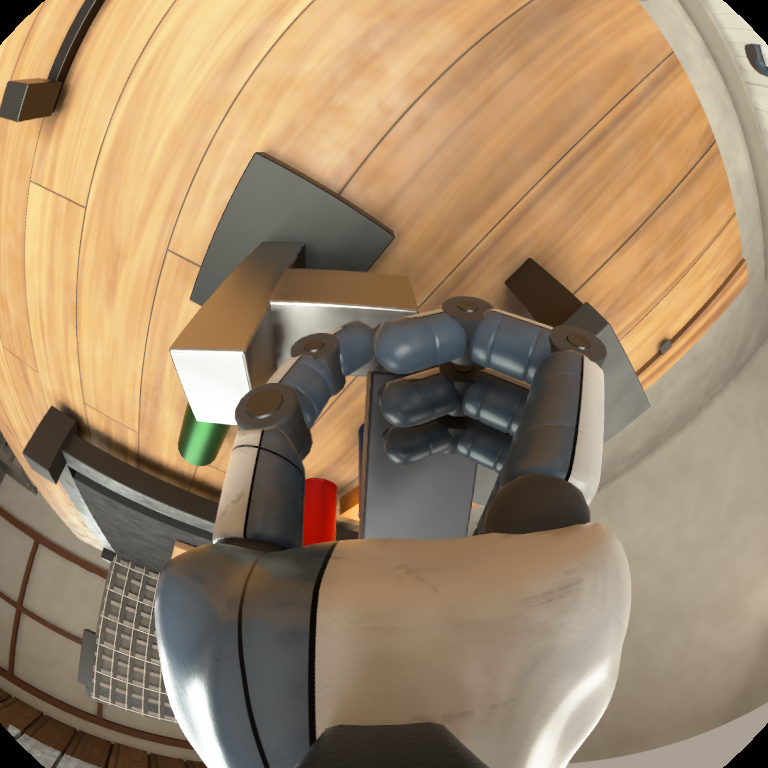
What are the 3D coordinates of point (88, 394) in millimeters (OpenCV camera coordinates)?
(-511, 18, 360)

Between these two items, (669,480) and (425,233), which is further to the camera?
(669,480)

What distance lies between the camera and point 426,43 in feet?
0.442

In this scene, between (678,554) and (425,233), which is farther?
(678,554)

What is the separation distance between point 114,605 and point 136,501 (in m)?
1.066

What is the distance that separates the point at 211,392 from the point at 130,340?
12.08 inches

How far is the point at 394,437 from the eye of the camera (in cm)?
11.3

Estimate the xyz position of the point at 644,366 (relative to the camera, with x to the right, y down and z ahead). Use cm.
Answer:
(42.5, -2.9, 37.7)

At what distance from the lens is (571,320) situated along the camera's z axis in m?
0.179

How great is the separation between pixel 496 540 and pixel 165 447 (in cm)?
59.6

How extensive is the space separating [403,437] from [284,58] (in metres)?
0.293

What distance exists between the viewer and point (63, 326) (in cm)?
27.0

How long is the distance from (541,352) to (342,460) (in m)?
0.448

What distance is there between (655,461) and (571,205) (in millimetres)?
3314

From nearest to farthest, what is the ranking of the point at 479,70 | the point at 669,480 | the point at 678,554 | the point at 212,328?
1. the point at 212,328
2. the point at 479,70
3. the point at 678,554
4. the point at 669,480

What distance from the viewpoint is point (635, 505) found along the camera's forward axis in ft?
7.105

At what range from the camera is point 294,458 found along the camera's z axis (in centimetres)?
8.2

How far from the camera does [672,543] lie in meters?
1.653

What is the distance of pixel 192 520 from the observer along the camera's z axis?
1.574 ft

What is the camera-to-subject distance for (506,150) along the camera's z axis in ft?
0.658

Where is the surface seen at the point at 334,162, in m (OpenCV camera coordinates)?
(-0.041, -0.184, 0.208)

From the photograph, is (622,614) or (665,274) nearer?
(622,614)

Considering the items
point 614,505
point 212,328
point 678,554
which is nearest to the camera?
point 212,328
